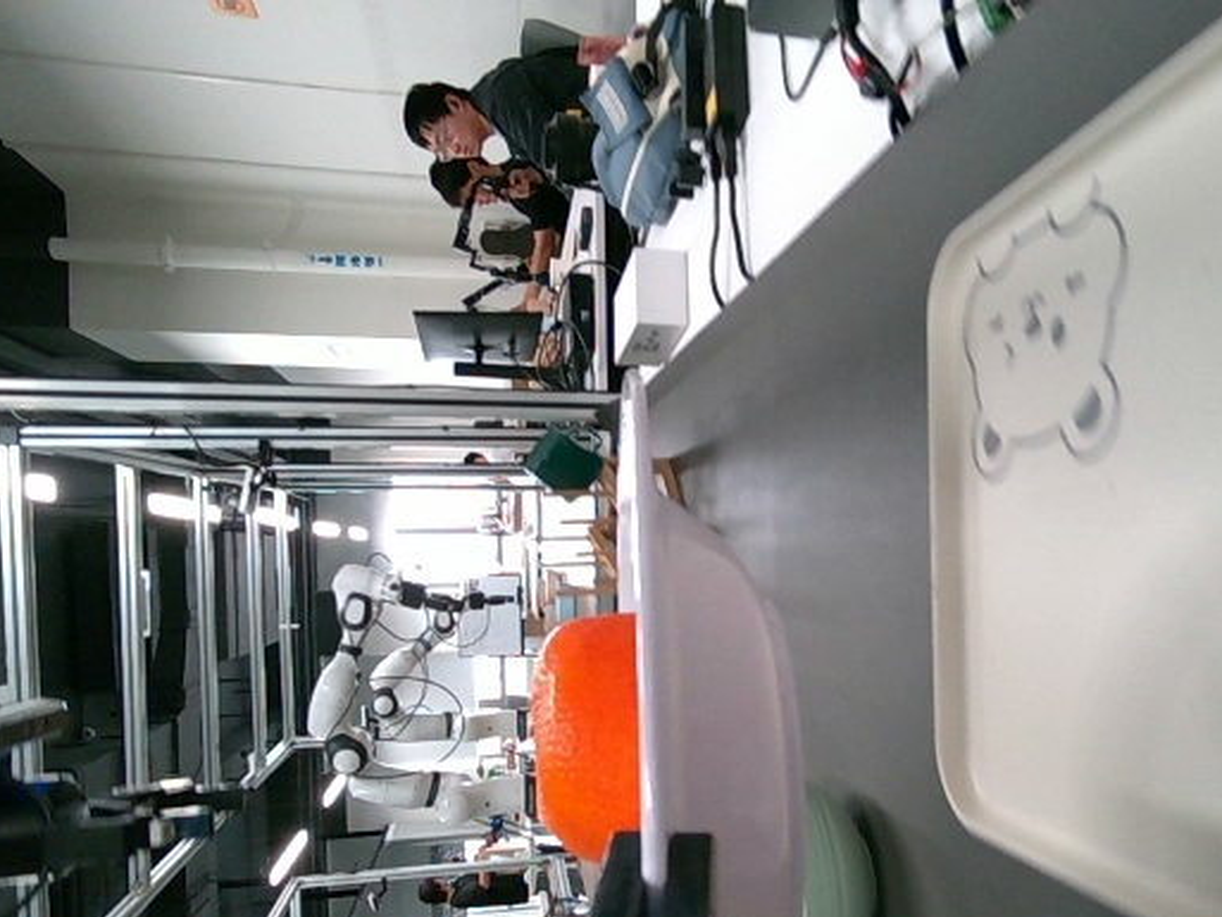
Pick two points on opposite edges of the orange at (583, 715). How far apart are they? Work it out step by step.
Real size ≈ 5.9 cm
Edge pixels: (580, 619), (590, 862)
Size in pixels = √((590 − 580)² + (862 − 619)²) = 243 px
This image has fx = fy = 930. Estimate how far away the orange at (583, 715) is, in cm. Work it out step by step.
Depth = focal length × real size / size in pixels = 930 × 5.9 / 243 = 22.6 cm
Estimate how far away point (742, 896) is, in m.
0.17
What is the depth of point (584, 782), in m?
0.21
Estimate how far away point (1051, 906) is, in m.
0.36
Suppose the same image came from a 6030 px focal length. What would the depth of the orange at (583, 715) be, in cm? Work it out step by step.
Depth = focal length × real size / size in pixels = 6030 × 5.9 / 243 = 146.4 cm
